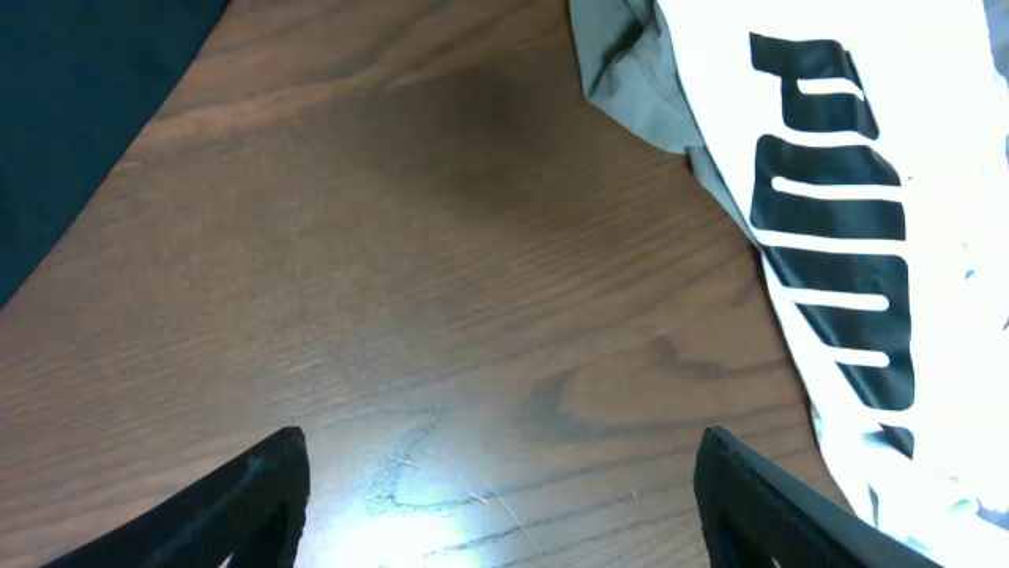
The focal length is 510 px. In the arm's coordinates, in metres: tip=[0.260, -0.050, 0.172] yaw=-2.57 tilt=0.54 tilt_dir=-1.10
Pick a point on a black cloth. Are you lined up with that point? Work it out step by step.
Black cloth: at (96, 54)
Spot straight below the gripper: (479, 381)
Offset right in the image ≈ -0.212 m
Offset up in the image ≈ 0.175 m
Image right, in the arm's axes = (cos(yaw), sin(yaw)) = (cos(-2.57), sin(-2.57)) = (-0.841, -0.541)
Image up, in the arm's axes = (-sin(yaw), cos(yaw)) = (0.541, -0.841)
Move = offset right × image right + offset up × image up = -0.212 × (-0.841, -0.541) + 0.175 × (0.541, -0.841) = (0.273, -0.032) m
New position = tip + move = (0.260, -0.050) + (0.273, -0.032) = (0.533, -0.082) m
Distance to move = √(0.273² + (-0.032)²) = 0.275 m
Lined up (within 0.02 m)? 0.275 ≥ 0.02, so no
